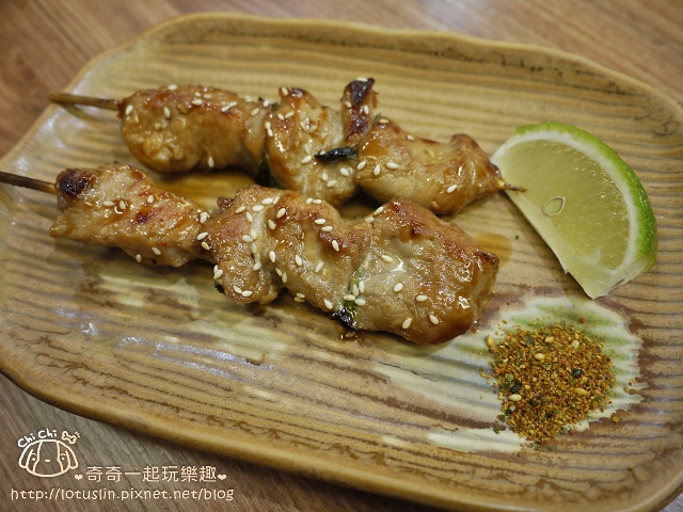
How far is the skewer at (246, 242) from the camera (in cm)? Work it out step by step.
Edges: (0, 180), (495, 280)
Real span ≈ 16.6 cm
Span in pixels = √((495 − 0)² + (280 − 180)²) = 505 px
Focal length ≈ 550 px
Distance from the camera = focal length × real span / span in pixels = 550 × 16.6 / 505 = 18.1 cm
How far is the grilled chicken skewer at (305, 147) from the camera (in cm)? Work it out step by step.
Edges: (56, 101), (467, 135)
Real span ≈ 15.2 cm
Span in pixels = √((467 − 56)² + (135 − 101)²) = 412 px
Distance from the camera = focal length × real span / span in pixels = 550 × 15.2 / 412 = 20.3 cm
